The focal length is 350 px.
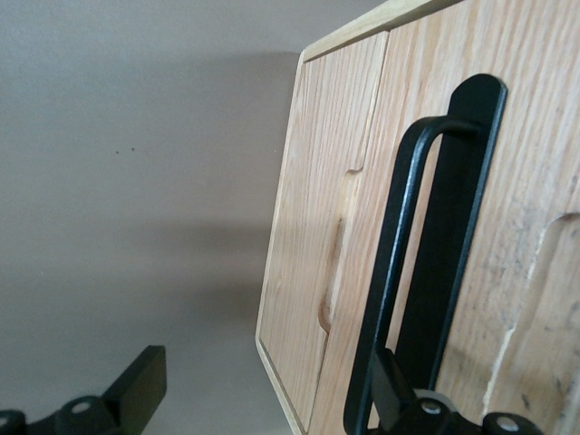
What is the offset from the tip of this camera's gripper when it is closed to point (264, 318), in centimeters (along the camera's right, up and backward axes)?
(-2.1, -5.9, -24.2)

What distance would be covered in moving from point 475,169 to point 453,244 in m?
0.034

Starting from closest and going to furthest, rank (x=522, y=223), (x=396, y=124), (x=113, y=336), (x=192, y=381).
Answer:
1. (x=522, y=223)
2. (x=396, y=124)
3. (x=113, y=336)
4. (x=192, y=381)

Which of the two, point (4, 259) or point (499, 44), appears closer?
point (499, 44)

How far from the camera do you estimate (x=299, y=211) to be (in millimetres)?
333

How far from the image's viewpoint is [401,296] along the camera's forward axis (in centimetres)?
18.3

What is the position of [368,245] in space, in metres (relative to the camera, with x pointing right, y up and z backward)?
(0.048, -0.014, -0.224)

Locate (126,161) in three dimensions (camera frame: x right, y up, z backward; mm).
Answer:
(-157, 57, -331)

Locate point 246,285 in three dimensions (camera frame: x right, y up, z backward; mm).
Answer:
(-54, -74, -409)

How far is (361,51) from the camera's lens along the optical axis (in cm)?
25.0

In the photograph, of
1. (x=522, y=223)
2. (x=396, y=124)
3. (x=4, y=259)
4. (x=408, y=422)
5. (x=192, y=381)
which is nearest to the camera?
(x=408, y=422)

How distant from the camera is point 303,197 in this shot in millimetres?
328

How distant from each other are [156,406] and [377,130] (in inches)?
7.52

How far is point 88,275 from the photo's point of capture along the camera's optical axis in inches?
13.59

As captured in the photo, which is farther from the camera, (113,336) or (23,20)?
(113,336)

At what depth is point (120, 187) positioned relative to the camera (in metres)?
0.335

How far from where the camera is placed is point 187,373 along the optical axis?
0.410 m

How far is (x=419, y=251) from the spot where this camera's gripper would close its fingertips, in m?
0.085

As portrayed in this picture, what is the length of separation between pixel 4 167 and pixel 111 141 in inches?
3.42

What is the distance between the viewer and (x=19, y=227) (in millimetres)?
315

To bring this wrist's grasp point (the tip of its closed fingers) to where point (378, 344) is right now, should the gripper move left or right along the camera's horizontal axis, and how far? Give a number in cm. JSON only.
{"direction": "right", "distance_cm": 5.0}

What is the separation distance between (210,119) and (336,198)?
164 mm

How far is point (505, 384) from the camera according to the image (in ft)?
0.448

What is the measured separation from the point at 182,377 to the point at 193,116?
0.966ft

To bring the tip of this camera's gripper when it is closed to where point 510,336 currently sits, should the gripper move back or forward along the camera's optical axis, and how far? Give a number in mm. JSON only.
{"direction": "back", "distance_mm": 28}

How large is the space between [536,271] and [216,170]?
0.298 m

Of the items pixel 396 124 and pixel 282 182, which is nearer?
pixel 396 124
